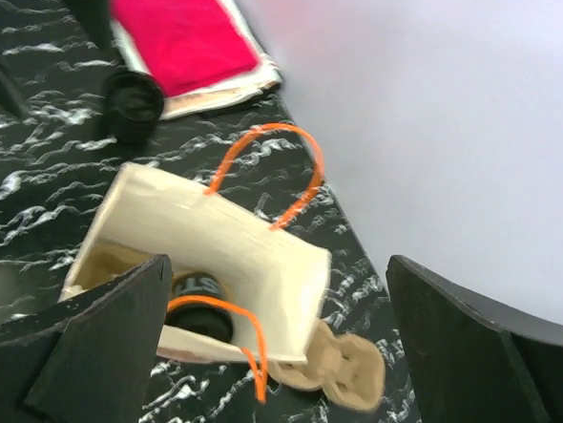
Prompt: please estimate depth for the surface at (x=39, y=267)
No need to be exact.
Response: 19 in

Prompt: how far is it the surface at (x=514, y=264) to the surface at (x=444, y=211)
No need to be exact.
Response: 5 in

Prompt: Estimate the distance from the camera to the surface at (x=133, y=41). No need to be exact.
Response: 25 in

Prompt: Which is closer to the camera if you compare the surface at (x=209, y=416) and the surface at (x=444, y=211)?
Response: the surface at (x=209, y=416)

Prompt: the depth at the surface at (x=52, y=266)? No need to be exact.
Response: 19 in

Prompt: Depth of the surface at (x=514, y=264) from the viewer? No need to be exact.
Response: 23 in

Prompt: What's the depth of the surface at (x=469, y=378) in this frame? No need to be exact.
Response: 3 in

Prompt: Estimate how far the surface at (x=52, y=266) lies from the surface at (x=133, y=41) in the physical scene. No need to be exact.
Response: 15 in

